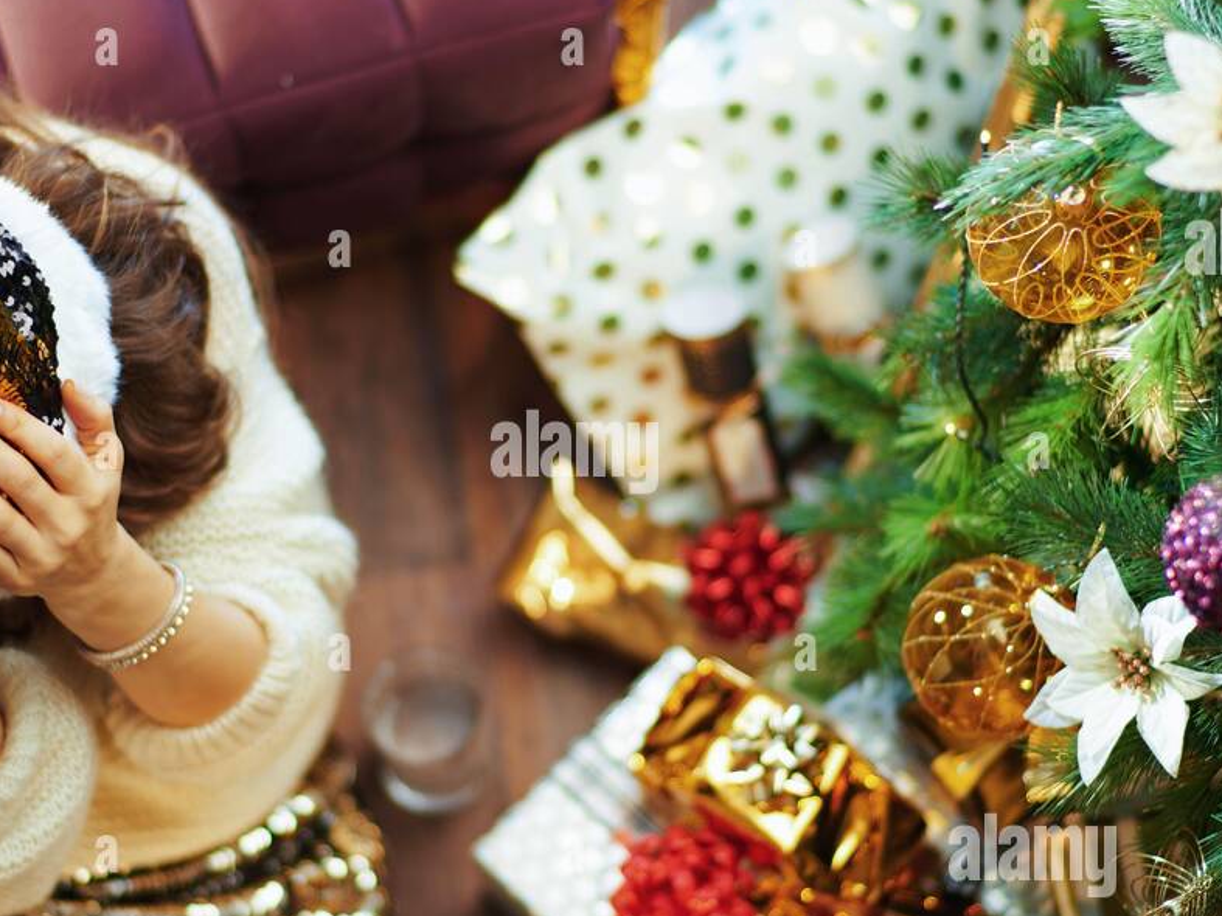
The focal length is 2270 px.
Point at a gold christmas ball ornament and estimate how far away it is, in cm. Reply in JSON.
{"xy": [978, 648], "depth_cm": 112.8}
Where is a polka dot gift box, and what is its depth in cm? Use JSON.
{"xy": [761, 145], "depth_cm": 148.0}
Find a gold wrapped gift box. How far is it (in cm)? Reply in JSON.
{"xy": [774, 809], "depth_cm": 140.7}
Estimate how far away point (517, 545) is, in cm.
167.6
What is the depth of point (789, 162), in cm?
147.9
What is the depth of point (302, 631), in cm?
123.2
